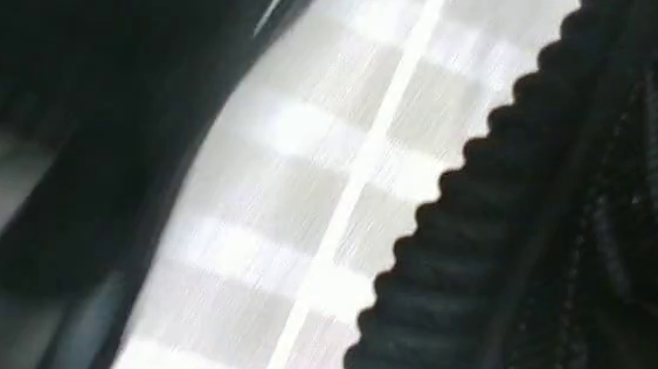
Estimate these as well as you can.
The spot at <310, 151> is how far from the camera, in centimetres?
Estimated at 28.6 cm.
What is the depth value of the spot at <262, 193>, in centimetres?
Close to 28.5 cm.
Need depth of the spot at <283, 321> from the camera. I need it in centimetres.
It's about 29.1 cm away.
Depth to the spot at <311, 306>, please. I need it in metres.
Depth: 0.292 m.
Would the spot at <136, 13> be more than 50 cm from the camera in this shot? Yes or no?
no
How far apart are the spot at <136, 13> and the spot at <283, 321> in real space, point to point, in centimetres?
approx 10.9 cm
